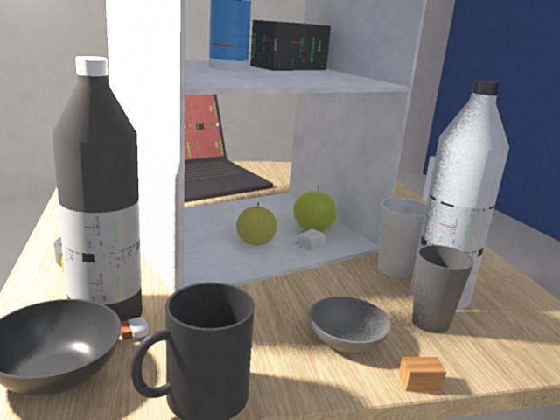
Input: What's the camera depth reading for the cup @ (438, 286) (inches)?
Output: 24.3in
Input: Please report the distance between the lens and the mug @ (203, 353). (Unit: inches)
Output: 17.7in
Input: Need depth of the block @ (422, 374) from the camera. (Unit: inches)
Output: 21.1in
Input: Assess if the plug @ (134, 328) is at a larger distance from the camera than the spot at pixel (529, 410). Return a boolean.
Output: False
